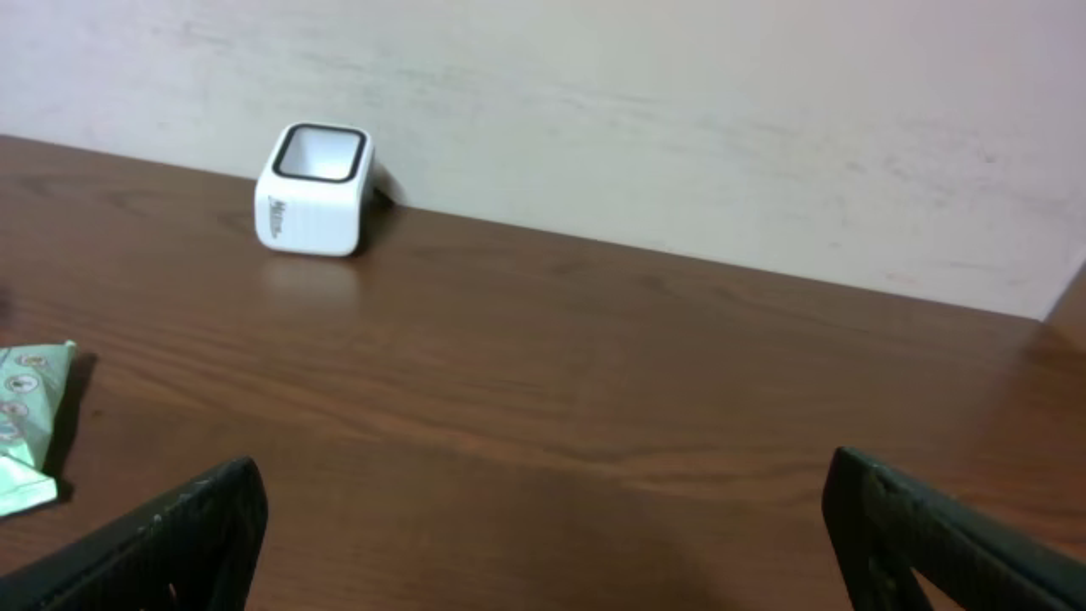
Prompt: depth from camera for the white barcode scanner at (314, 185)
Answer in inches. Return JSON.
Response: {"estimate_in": 18.0}

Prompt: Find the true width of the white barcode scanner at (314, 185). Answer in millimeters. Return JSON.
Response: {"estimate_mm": 90}

